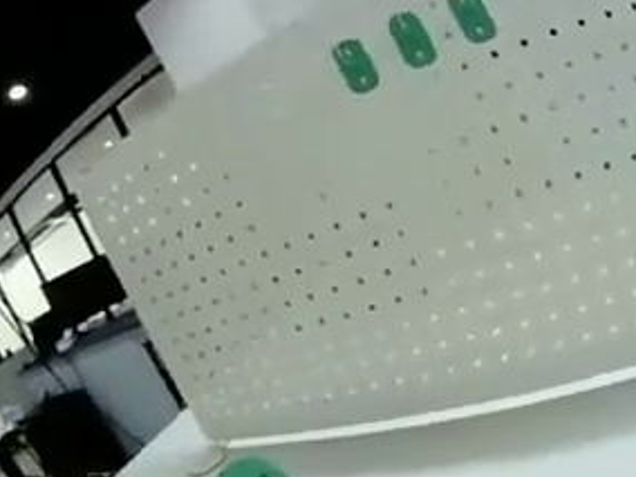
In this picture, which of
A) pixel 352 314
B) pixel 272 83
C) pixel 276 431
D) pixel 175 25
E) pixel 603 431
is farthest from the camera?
pixel 175 25

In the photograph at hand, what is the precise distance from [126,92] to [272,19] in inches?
68.99

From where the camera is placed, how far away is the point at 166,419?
2133mm

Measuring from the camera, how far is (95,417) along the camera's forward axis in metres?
2.265

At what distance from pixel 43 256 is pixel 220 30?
3.497 meters

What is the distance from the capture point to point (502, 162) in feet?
1.124

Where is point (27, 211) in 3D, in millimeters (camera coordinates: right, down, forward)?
(-3210, -414, 4617)

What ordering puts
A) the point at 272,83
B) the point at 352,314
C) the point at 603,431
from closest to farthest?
the point at 603,431
the point at 272,83
the point at 352,314

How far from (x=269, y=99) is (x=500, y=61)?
0.192 metres

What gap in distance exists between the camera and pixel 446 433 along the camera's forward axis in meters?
0.395

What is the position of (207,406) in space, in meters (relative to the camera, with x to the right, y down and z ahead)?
(-0.128, 0.198, 0.522)

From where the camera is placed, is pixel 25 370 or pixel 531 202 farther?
pixel 25 370

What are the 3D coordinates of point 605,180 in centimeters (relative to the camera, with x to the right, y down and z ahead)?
(22.3, -5.4, 31.5)

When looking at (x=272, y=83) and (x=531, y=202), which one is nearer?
(x=531, y=202)

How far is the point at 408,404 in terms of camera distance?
429 mm

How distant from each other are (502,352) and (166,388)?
2.012 metres

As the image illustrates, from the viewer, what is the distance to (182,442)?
593mm

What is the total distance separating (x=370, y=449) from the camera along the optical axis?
0.419 m

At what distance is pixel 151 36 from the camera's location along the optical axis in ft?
9.234

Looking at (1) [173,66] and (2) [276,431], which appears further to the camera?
(1) [173,66]

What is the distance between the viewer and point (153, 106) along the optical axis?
3.778 metres

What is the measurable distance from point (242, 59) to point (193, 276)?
22.5 centimetres

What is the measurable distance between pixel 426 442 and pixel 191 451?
32.3 cm
